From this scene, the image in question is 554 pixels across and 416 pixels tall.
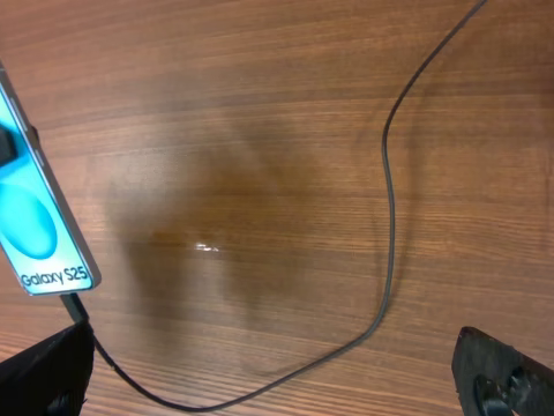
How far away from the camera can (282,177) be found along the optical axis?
15.00 inches

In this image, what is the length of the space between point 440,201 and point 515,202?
5.9cm

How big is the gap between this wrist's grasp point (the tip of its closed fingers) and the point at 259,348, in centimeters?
27.8

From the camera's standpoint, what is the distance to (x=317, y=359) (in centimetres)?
33.7

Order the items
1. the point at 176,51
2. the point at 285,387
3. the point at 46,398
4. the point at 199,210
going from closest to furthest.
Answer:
the point at 46,398, the point at 285,387, the point at 199,210, the point at 176,51

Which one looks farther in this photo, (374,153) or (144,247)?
(144,247)

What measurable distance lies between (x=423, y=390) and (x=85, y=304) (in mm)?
357

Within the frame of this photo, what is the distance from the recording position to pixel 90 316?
41.5 centimetres

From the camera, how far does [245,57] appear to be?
42.3 centimetres

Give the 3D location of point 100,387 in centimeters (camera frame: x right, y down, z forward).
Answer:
(-18.7, 19.1, 39.4)

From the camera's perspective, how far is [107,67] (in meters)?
0.48

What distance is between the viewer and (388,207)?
0.34m

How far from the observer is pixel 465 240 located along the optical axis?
0.32 meters

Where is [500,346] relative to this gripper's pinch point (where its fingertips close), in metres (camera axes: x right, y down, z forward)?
(0.049, -0.005, -0.015)

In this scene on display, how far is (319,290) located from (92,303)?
0.26m

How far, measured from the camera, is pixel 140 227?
16.48 inches

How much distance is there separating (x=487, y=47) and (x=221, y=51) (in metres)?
0.28

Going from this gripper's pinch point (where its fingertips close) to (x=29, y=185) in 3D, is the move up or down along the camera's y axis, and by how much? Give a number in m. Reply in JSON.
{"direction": "up", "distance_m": 0.048}

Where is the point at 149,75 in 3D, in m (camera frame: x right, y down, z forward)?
(-0.157, -0.163, 0.458)

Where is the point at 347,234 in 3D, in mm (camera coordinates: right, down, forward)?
(66, 24, 351)

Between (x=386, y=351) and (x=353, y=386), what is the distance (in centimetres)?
4.1

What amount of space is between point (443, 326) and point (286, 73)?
0.29 metres

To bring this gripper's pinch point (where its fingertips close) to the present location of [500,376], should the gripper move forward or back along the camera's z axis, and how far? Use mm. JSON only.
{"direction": "back", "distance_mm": 19}

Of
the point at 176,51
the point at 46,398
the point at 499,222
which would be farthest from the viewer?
the point at 176,51

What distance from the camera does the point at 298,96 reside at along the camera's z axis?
0.39 m

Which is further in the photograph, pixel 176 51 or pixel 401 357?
pixel 176 51

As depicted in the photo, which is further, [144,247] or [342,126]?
[144,247]
